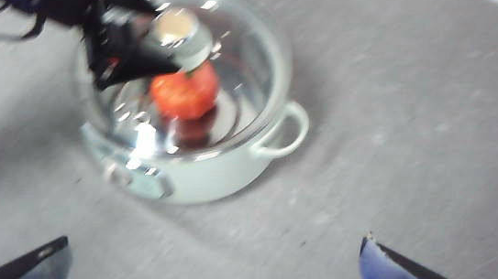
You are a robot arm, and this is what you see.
How much lateral travel brings the tool tip in line with the pot at x=200, y=179? Tell me briefly.

Around 0.7 inches to the left.

Straight-line distance, gripper fingertips to the pumpkin at x=184, y=91? Tell me briefly.

Estimated at 14.5 inches.

Find the depth of the pot at x=200, y=179. Tell me briefly.

17.5 inches or so.

